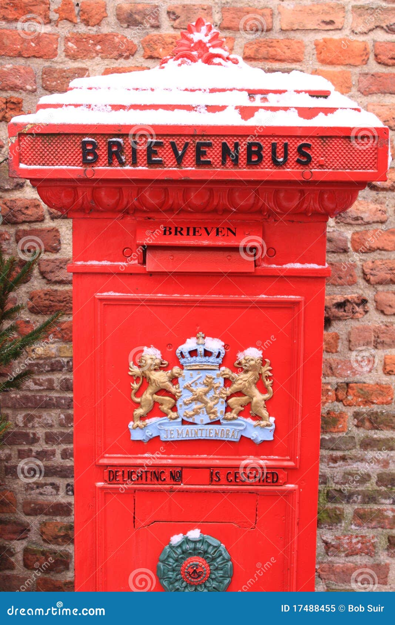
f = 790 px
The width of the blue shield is 0.09m.
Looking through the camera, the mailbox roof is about 1.51m away.
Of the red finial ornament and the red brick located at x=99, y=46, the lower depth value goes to the red finial ornament.
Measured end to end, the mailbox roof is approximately 0.69m.
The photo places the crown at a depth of 1.59m.
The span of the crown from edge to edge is 0.10m.
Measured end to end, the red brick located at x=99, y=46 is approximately 0.21m.
